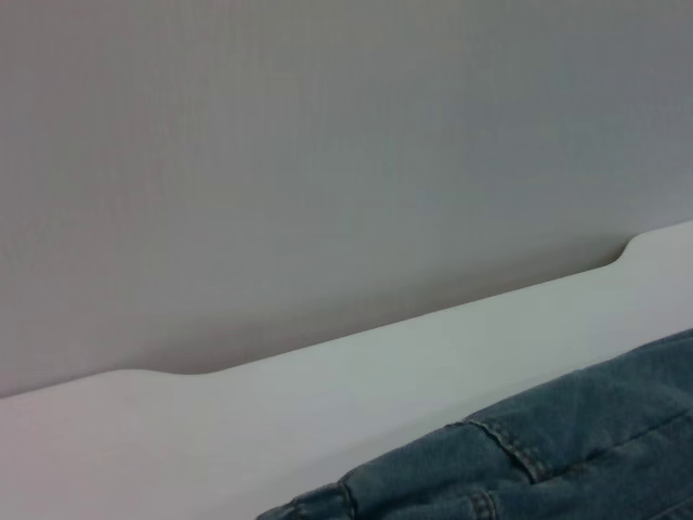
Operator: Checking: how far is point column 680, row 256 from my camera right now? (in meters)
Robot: 0.489 meters.
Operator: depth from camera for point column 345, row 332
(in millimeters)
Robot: 454 millimeters.
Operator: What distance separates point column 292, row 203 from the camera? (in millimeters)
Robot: 375 millimeters.
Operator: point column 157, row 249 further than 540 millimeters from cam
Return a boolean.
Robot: False
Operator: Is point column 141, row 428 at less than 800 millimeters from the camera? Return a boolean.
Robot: True
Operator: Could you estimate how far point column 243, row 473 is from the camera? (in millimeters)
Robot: 334 millimeters.
